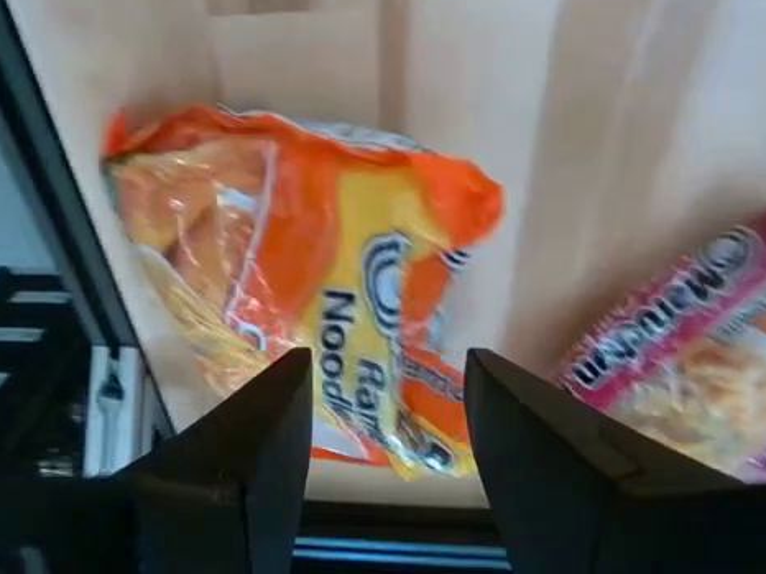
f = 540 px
### Of two statements, 'the green-pink packet located at (x=730, y=362) is left of the centre' and 'the green-pink packet located at (x=730, y=362) is right of the centre', which is true, the first or the second?
the second

### For a viewer looking at a mirror reflection of this photo, which item sits on the right-hand side, the orange packet located at (x=303, y=278) or the green-pink packet located at (x=730, y=362)?
the orange packet

